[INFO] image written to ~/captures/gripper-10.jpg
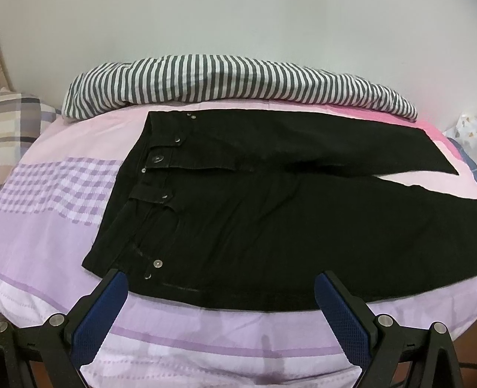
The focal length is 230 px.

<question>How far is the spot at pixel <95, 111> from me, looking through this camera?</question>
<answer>~449 mm</answer>
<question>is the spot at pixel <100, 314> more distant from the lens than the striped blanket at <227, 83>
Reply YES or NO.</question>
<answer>NO</answer>
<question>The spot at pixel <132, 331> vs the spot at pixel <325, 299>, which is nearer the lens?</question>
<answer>the spot at pixel <325, 299></answer>
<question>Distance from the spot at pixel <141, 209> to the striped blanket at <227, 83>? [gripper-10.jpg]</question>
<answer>~338 mm</answer>
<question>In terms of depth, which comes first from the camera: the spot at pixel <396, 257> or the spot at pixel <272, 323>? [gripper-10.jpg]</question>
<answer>the spot at pixel <272, 323></answer>
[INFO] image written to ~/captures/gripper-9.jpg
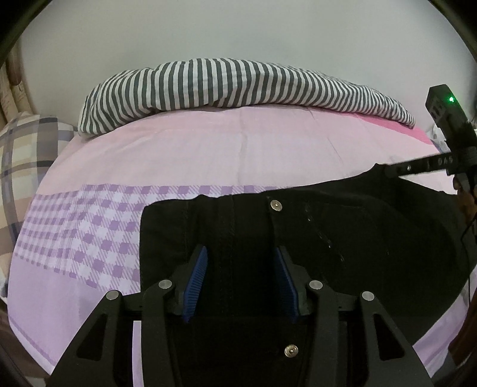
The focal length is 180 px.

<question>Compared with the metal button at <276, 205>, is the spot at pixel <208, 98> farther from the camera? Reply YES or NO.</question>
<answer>YES</answer>
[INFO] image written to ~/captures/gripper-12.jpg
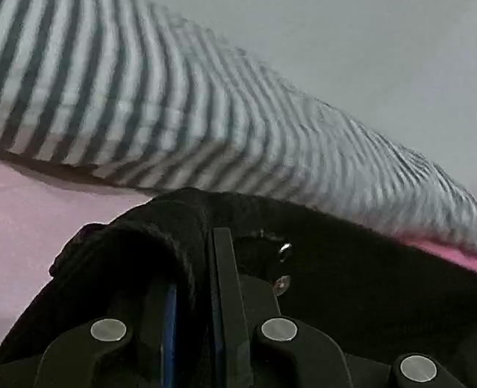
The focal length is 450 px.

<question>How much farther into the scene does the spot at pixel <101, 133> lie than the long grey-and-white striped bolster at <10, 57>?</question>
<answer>~44 mm</answer>
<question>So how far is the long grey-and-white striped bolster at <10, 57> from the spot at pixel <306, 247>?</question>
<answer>~189 mm</answer>
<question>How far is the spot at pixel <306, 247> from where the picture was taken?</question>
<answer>~181 mm</answer>
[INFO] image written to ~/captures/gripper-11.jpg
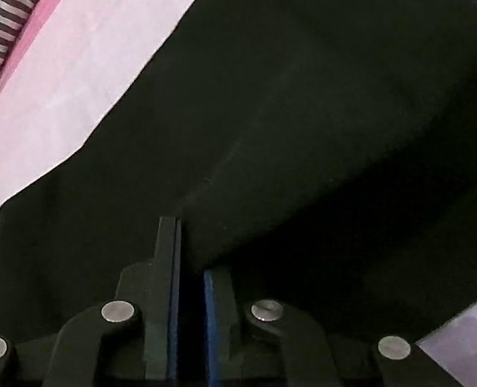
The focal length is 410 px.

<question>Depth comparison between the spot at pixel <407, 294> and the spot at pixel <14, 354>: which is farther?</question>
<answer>the spot at pixel <407, 294></answer>
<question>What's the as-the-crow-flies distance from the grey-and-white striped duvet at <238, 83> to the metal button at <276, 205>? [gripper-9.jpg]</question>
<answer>~261 mm</answer>
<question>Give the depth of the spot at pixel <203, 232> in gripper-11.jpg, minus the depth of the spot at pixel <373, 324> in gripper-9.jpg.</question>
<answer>75 mm</answer>
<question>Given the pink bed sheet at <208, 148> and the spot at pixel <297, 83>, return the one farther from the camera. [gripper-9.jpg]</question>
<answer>the spot at pixel <297, 83></answer>
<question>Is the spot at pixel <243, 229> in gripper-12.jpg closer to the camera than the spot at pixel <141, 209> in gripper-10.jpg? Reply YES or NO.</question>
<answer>YES</answer>
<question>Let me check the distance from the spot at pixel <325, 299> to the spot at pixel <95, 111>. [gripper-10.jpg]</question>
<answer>~580 mm</answer>
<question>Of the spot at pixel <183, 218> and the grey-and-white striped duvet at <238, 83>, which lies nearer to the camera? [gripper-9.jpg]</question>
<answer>the spot at pixel <183, 218></answer>
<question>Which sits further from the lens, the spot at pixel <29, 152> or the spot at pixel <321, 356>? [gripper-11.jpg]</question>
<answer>the spot at pixel <29, 152></answer>
